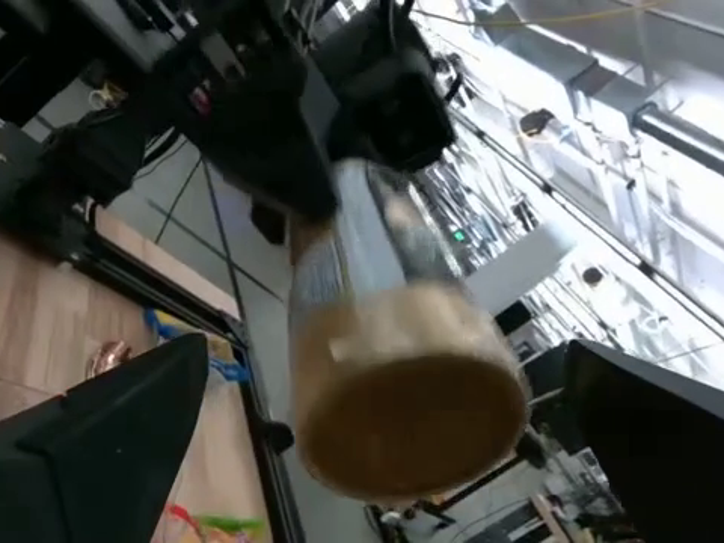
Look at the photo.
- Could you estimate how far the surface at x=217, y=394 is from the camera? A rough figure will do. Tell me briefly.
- Looking through the camera, the surface at x=217, y=394 is about 70 cm away.
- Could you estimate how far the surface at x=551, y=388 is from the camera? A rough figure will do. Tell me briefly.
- Looking through the camera, the surface at x=551, y=388 is about 320 cm away.
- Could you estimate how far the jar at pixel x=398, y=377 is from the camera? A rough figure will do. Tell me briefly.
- Looking through the camera, the jar at pixel x=398, y=377 is about 12 cm away.
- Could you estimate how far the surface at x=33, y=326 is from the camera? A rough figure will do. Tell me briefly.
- Looking through the camera, the surface at x=33, y=326 is about 49 cm away.
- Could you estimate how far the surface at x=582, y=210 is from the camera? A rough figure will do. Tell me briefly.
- Looking through the camera, the surface at x=582, y=210 is about 462 cm away.
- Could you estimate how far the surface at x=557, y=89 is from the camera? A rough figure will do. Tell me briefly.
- Looking through the camera, the surface at x=557, y=89 is about 410 cm away.
